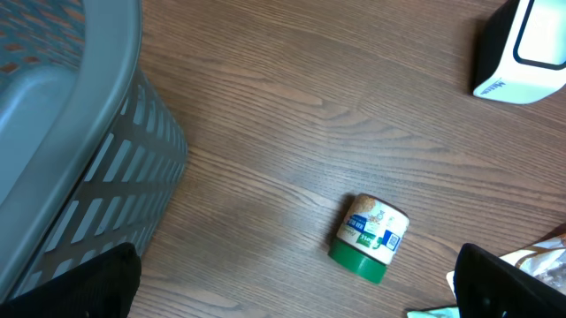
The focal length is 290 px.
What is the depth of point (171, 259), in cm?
35.6
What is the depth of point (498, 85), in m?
0.364
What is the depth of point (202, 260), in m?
0.358
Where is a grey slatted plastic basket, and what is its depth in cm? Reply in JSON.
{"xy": [93, 145], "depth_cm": 9.9}
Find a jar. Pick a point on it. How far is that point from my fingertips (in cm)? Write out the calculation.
Where the fingertips would meet: at (281, 261), depth ≈ 9.5 cm
Jar: at (366, 242), depth ≈ 30.6 cm
Forward = object depth - fingertip depth = 30.6 - 9.5 = 21.1 cm
Right of the fingertips ≈ 8.9 cm
Down from the fingertips ≈ 5.5 cm
Total distance = √(forward² + right² + down²) = √(21.1² + 8.9² + 5.5²) = 23.6 cm
